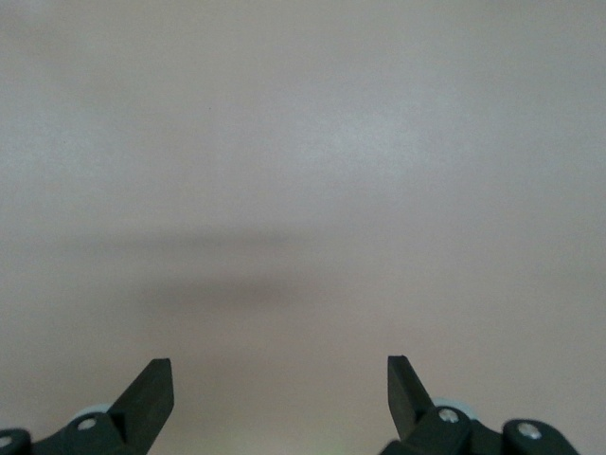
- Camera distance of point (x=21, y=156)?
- 608 mm.
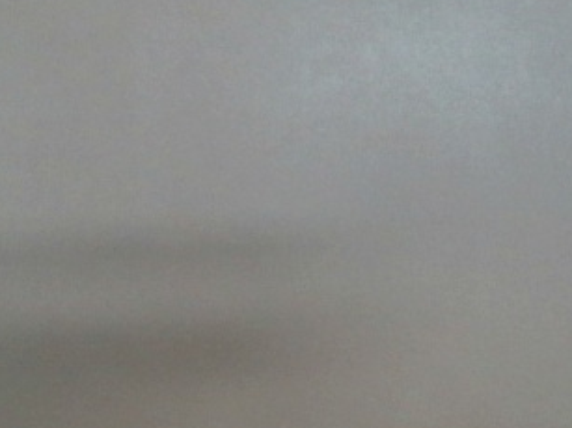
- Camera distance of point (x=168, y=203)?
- 626 mm.
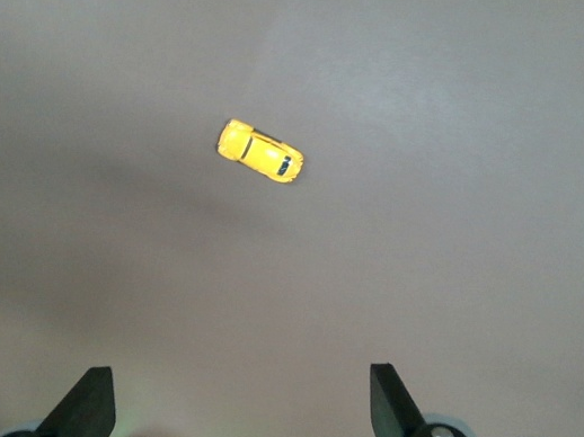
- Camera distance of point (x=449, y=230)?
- 572 mm.
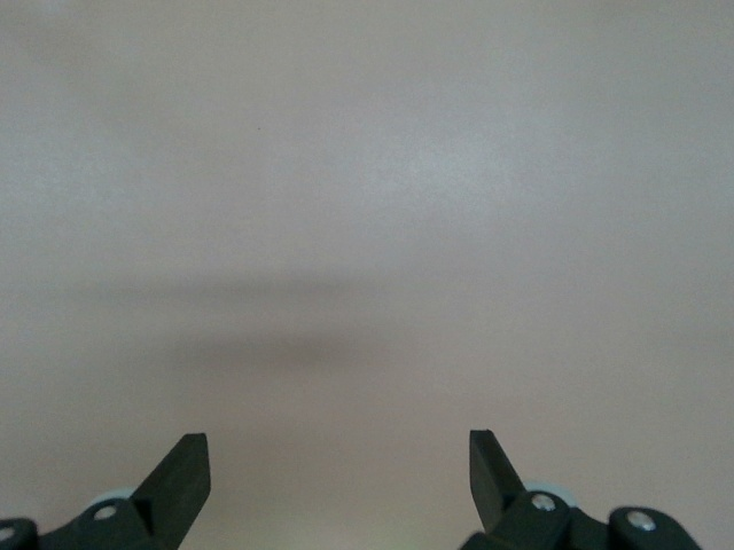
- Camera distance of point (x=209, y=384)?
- 639 mm.
